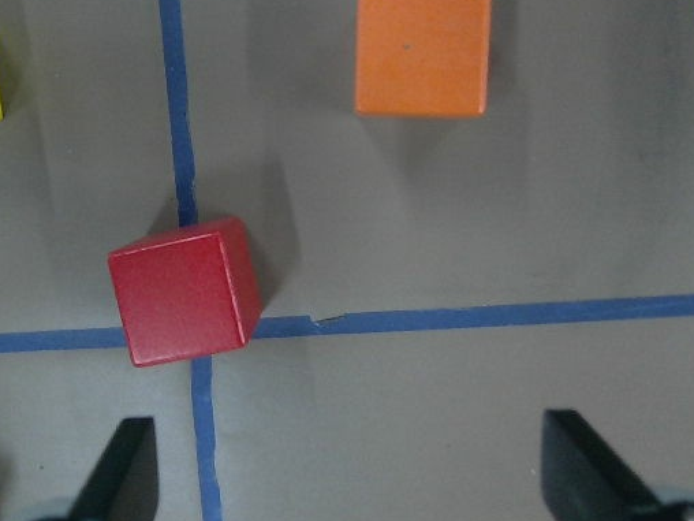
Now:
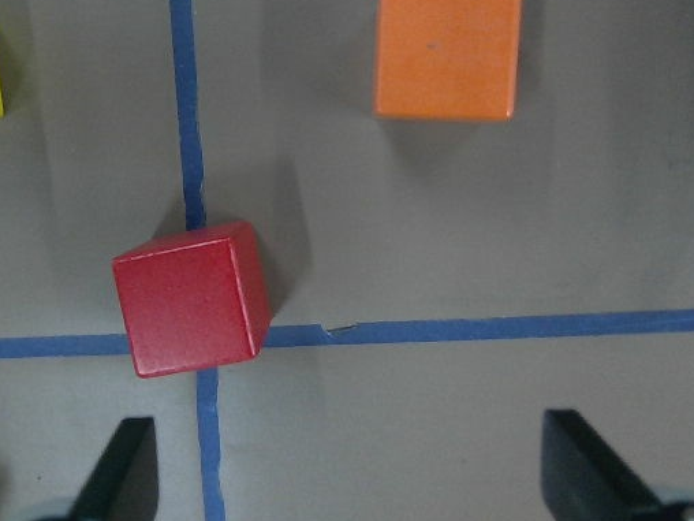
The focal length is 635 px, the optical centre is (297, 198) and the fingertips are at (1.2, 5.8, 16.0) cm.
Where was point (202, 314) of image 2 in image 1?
[194, 306]
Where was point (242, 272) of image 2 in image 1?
[231, 265]
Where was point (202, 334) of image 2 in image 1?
[195, 325]
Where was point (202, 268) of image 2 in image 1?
[194, 262]
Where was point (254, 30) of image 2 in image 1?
[241, 33]
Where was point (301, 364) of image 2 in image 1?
[291, 354]
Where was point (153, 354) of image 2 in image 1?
[148, 345]
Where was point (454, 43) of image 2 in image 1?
[428, 43]
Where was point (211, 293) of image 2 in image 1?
[202, 286]
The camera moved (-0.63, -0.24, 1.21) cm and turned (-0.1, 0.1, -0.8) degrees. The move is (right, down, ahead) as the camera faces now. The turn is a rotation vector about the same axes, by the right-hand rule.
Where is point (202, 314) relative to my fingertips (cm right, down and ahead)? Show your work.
In image 1: (194, 306)
Lens distortion: small
With the camera's turn undone = (194, 306) rotated by (0.1, -0.1, 0.8) degrees = (191, 303)
Parallax in x = 191 - 202 = -11 px
Pixels from centre = 191 - 297 = -106 px
Depth = (focal length * move right - pixels from centre * move ahead) / parallax = (635 * (-0.63) - (-106) * 1.21) / (-11) = (-400.05 - (-128.26)) / (-11) = -271.79 / (-11) = 24.7 cm
Right of the camera = (x - centre x) * depth / focal length = (202 - 297) * 24.7 / 635 = -3.7 cm
Down from the camera = (y - centre y) * depth / focal length = (314 - 198) * 24.7 / 635 = 4.5 cm
Offset = (right, down, depth) - fingertips = (-3.7, 4.5, 24.7) - (1.2, 5.8, 16.0) = (-4.9, -1.3, 8.7) cm
Between the fingers? no
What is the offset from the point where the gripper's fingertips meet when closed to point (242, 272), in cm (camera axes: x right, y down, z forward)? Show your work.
In image 1: (231, 265)
Lens distortion: small
With the camera's turn undone = (231, 265) rotated by (0.1, -0.1, 0.8) degrees = (229, 263)
Parallax in x = 229 - 242 = -13 px
Pixels from centre = 229 - 297 = -68 px
Depth = (focal length * move right - pixels from centre * move ahead) / parallax = (635 * (-0.63) - (-68) * 1.21) / (-13) = (-400.05 - (-82.28)) / (-13) = -317.77 / (-13) = 24.4 cm
Right of the camera = (x - centre x) * depth / focal length = (242 - 297) * 24.4 / 635 = -2.1 cm
Down from the camera = (y - centre y) * depth / focal length = (272 - 198) * 24.4 / 635 = 2.8 cm
Offset = (right, down, depth) - fingertips = (-2.1, 2.8, 24.4) - (1.2, 5.8, 16.0) = (-3.3, -3.0, 8.4) cm
Between the fingers? no
